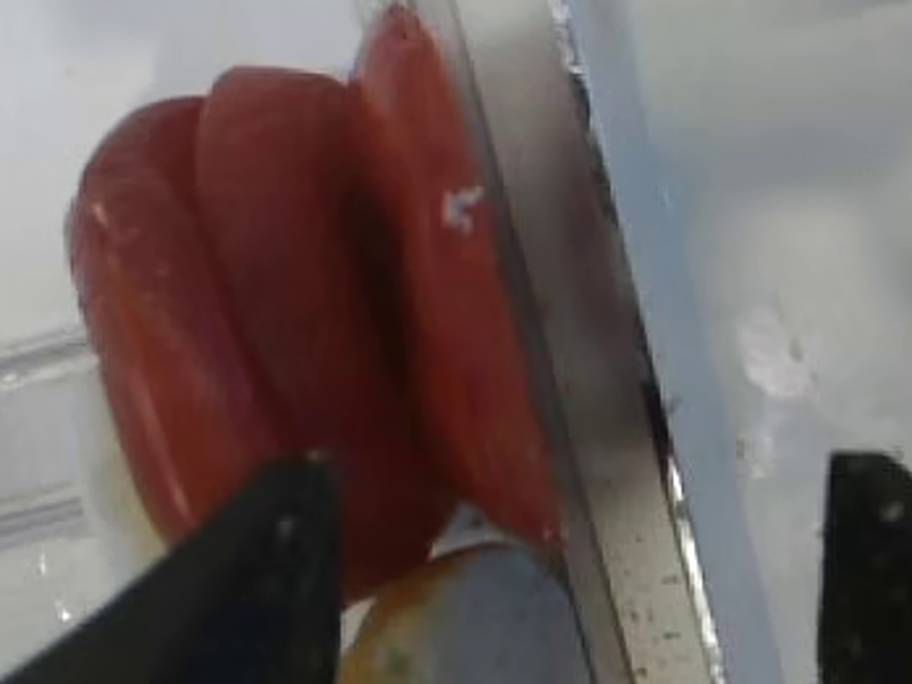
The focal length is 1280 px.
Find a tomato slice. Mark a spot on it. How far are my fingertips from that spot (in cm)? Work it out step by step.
Where the fingertips would meet: pixel (582, 546), depth ≈ 12.1 cm
Tomato slice: pixel (478, 418), depth ≈ 17.1 cm
Forward = object depth - fingertip depth = 17.1 - 12.1 = 5.0 cm
Right of the fingertips ≈ -1.3 cm
Down from the fingertips ≈ -0.6 cm
Distance = √(forward² + right² + down²) = √(5.0² + (-1.3)² + (-0.6)²) = 5.2 cm
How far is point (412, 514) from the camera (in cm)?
18.5
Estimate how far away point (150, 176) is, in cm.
17.7
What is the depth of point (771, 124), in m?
0.218
